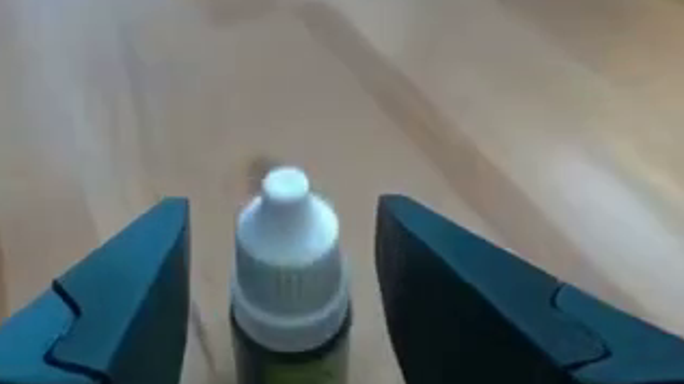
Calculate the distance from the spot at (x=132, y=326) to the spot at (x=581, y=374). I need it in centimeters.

~4.0 cm

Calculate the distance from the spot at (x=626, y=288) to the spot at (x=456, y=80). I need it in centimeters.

~7.0 cm

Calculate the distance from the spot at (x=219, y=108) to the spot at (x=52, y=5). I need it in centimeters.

~8.3 cm

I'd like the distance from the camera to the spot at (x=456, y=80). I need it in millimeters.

The spot at (x=456, y=80) sits about 190 mm away.

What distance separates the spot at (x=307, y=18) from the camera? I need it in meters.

Roughly 0.211 m from the viewpoint.

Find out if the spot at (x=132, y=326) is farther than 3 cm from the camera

Yes.

